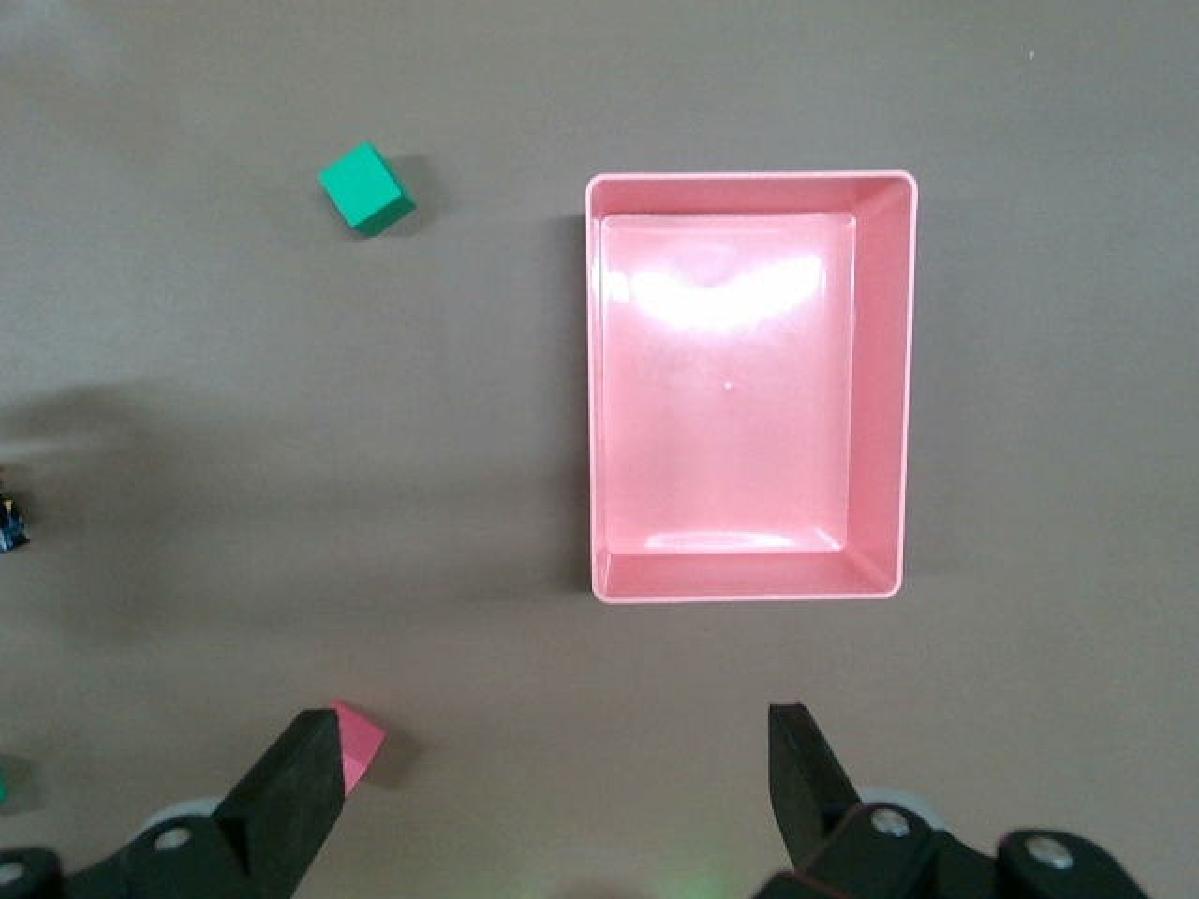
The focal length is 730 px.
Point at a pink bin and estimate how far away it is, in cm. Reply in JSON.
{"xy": [752, 294], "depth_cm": 62.9}
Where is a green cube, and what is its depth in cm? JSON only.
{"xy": [368, 195], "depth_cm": 57.1}
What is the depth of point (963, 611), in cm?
66.9
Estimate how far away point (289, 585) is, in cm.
66.8
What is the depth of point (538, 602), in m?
0.669
